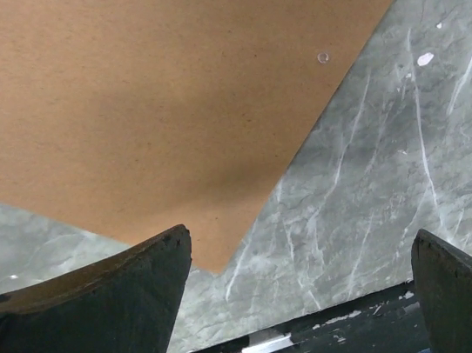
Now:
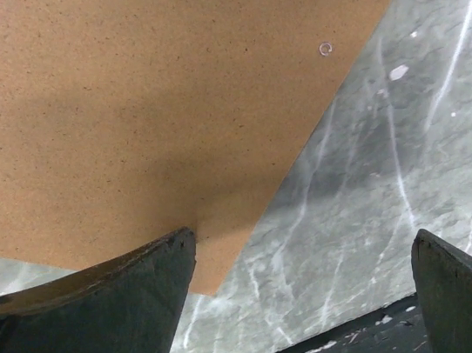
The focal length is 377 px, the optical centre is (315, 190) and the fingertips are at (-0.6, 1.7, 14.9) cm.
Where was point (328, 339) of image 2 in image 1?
[353, 308]
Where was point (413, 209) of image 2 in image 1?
[436, 188]
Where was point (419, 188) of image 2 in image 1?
[442, 167]
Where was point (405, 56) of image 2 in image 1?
[431, 44]
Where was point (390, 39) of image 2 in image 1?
[418, 30]
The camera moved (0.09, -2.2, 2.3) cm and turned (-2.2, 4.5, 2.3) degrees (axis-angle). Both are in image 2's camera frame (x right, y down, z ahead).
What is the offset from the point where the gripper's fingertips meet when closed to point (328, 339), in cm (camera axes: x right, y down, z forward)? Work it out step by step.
Same point in image 1: (353, 308)
Lens distortion: small
With the camera's turn undone = (353, 308) rotated by (2.2, -4.5, -2.3) degrees = (327, 291)
Parallax in y = 291 - 339 = -48 px
Pixels from centre = 291 - 190 = 101 px
Depth = (focal length * move down - pixels from centre * move ahead) / parallax = (377 * (-2.2) - 101 * 2.3) / (-48) = (-829.4 - 232.3) / (-48) = -1061.7 / (-48) = 22.1 cm
Right of the camera = (x - centre x) * depth / focal length = (328 - 315) * 22.1 / 377 = 0.8 cm
Down from the camera = (y - centre y) * depth / focal length = (339 - 190) * 22.1 / 377 = 8.7 cm
From the fingertips = (right, down, depth) - fingertips = (0.8, 8.7, 22.1) - (-0.6, 1.7, 14.9) = (1.4, 7.0, 7.2) cm
Between the fingers? no
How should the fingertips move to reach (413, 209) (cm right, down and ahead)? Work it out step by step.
Same point in image 1: (436, 188)
Lens distortion: small
With the camera's turn undone = (436, 188) rotated by (2.2, -4.5, -2.3) degrees = (404, 170)
Parallax in y = 170 - 209 = -39 px
Pixels from centre = 170 - 190 = -20 px
Depth = (focal length * move down - pixels from centre * move ahead) / parallax = (377 * (-2.2) - (-20) * 2.3) / (-39) = (-829.4 - (-46)) / (-39) = -783.4 / (-39) = 20.1 cm
Right of the camera = (x - centre x) * depth / focal length = (413 - 315) * 20.1 / 377 = 5.2 cm
Down from the camera = (y - centre y) * depth / focal length = (209 - 190) * 20.1 / 377 = 1.0 cm
From the fingertips = (right, down, depth) - fingertips = (5.2, 1.0, 20.1) - (-0.6, 1.7, 14.9) = (5.8, -0.7, 5.2) cm
Between the fingers? no
